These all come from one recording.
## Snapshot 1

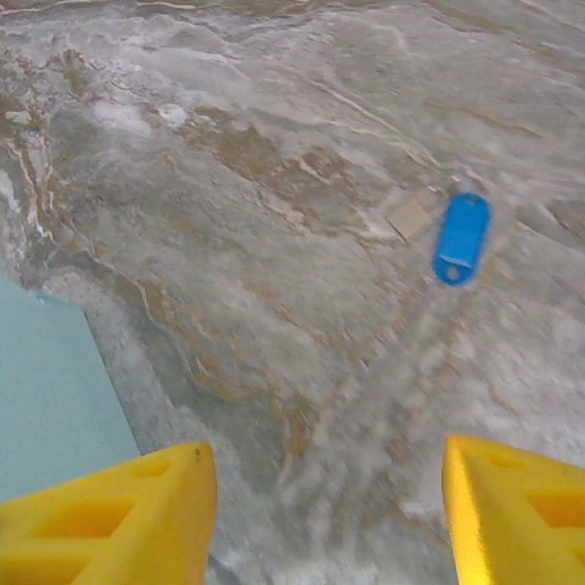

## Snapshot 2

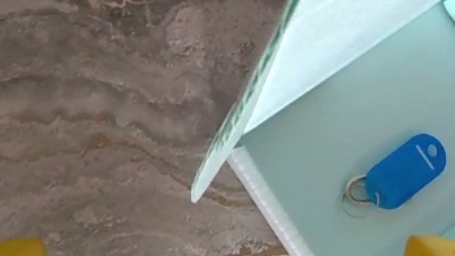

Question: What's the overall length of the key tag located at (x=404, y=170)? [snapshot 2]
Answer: ~5.1 cm

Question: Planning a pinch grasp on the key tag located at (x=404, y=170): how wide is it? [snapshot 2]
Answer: ~2.3 cm

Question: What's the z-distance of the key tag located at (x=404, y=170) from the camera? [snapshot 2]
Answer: ~25.0 cm

